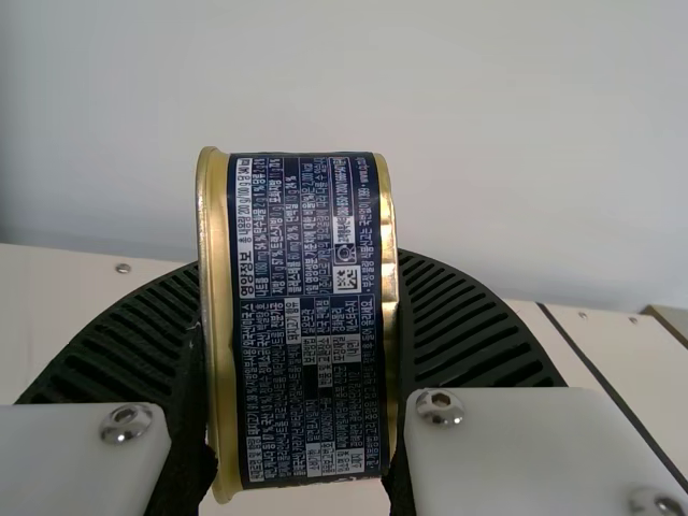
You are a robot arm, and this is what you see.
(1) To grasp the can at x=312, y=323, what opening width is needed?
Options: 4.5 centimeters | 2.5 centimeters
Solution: 4.5 centimeters
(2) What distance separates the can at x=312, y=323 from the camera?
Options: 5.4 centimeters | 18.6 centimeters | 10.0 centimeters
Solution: 10.0 centimeters
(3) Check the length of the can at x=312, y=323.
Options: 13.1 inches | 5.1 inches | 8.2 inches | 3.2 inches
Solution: 3.2 inches
